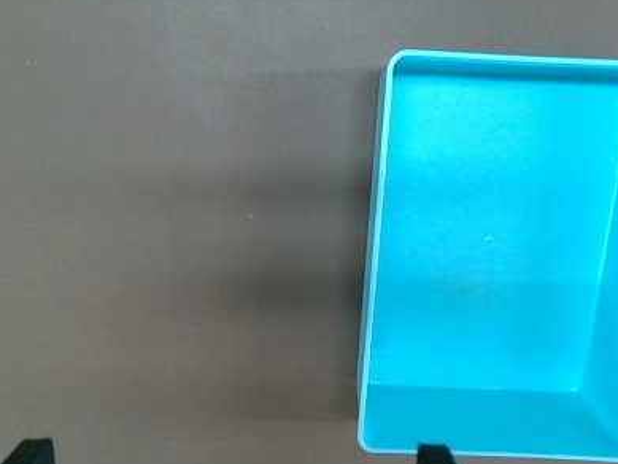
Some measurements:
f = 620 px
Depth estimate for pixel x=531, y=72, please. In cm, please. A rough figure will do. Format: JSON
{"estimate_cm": 51}

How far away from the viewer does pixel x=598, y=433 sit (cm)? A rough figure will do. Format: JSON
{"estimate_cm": 54}

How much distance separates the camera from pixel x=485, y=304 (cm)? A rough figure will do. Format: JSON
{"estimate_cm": 58}

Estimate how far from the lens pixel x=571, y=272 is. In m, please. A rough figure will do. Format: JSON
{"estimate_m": 0.58}

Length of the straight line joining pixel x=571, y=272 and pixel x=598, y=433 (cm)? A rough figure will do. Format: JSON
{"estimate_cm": 14}

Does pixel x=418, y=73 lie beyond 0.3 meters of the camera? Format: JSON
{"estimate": true}

